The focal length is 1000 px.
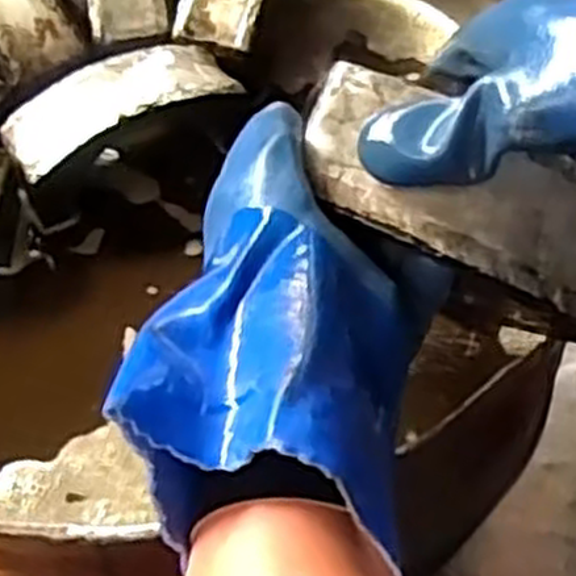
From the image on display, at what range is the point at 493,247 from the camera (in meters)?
0.402

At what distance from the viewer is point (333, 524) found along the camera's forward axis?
0.301 m

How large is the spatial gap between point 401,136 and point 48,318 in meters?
0.329

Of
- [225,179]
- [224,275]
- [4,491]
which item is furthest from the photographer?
[4,491]

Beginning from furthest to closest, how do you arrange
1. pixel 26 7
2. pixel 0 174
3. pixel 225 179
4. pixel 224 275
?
pixel 26 7 → pixel 0 174 → pixel 225 179 → pixel 224 275

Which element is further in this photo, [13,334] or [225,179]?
[13,334]

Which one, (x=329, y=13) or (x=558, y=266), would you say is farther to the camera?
(x=329, y=13)

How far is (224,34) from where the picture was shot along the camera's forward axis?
0.707m

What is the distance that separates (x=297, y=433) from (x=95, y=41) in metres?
0.508

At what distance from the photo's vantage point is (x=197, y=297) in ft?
1.114

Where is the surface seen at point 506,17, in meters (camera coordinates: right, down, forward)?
(0.086, -0.106, 0.396)

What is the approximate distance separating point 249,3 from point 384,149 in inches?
14.01

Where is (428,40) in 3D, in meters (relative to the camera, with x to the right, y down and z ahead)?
(0.109, -0.194, 0.785)

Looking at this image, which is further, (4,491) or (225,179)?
(4,491)

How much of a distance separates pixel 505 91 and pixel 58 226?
0.382 m

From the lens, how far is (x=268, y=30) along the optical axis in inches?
30.74

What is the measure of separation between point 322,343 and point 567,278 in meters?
0.138

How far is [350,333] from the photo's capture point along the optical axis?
0.345 metres

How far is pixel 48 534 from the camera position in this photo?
0.455 m

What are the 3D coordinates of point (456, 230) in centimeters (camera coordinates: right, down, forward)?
(6.7, -2.3, 40.0)

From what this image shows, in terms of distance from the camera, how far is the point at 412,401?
590mm

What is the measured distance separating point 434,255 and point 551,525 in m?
0.542

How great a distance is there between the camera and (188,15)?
2.353ft
